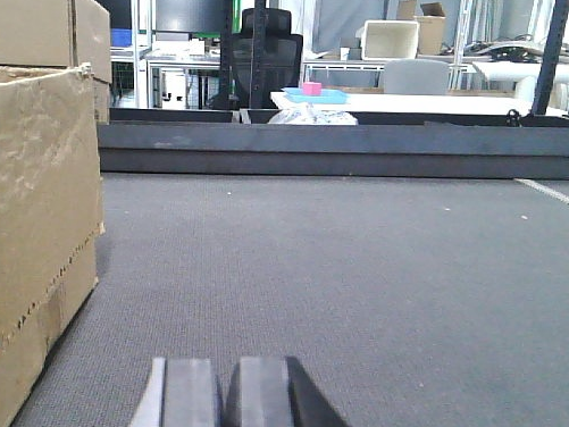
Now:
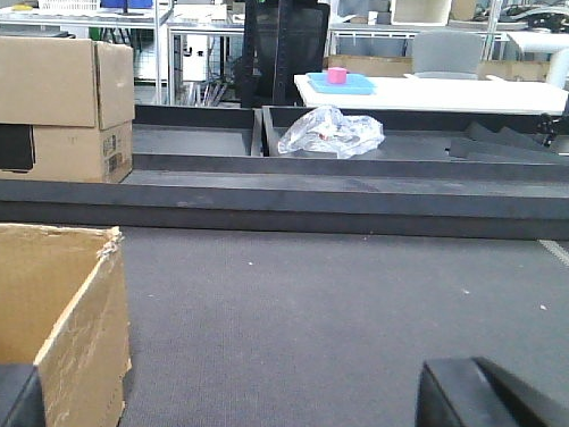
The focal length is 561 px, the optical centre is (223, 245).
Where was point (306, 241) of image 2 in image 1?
[285, 181]
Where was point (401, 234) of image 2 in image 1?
[380, 175]
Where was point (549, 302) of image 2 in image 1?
[529, 214]
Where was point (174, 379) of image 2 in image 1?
[150, 265]
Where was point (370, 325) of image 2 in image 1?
[352, 230]
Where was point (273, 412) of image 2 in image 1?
[254, 284]
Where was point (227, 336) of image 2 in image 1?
[206, 238]
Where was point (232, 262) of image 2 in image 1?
[210, 194]
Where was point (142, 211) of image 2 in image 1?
[118, 155]
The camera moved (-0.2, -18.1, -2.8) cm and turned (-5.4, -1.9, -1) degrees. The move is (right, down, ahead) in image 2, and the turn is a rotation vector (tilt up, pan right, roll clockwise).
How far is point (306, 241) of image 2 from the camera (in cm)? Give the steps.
Match in image 1: (285, 181)
Lens distortion: small
With the camera's turn undone = (285, 181) rotated by (5.4, 1.9, 1) degrees = (307, 128)
Disparity in y = 128 − 241 = -113 px
Pixels from centre = 128 − 245 = -117 px
Depth = (focal length × move down − pixels from centre × move ahead) / disparity = (561 × (-18.1) − (-117) × (-2.8)) / (-113) = (-10154.1 − 327.6) / (-113) = -10481.7 / (-113) = 92.8 cm
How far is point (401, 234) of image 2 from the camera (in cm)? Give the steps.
Match in image 1: (380, 175)
Lens distortion: small
With the camera's turn undone = (380, 175) rotated by (5.4, 1.9, 1) degrees = (405, 123)
Disparity in y = 123 − 234 = -111 px
Pixels from centre = 123 − 245 = -122 px
Depth = (focal length × move down − pixels from centre × move ahead) / disparity = (561 × (-18.1) − (-122) × (-2.8)) / (-111) = (-10154.1 − 341.6) / (-111) = -10495.7 / (-111) = 94.6 cm
